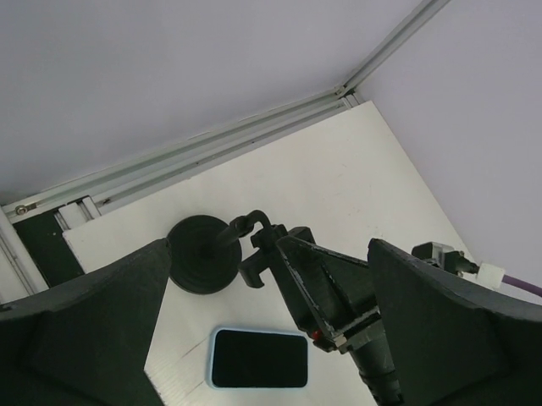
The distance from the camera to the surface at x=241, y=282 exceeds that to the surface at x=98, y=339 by 39.8 cm.
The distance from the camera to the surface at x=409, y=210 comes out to 71.5 cm.
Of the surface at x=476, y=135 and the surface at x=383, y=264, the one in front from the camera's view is the surface at x=383, y=264.
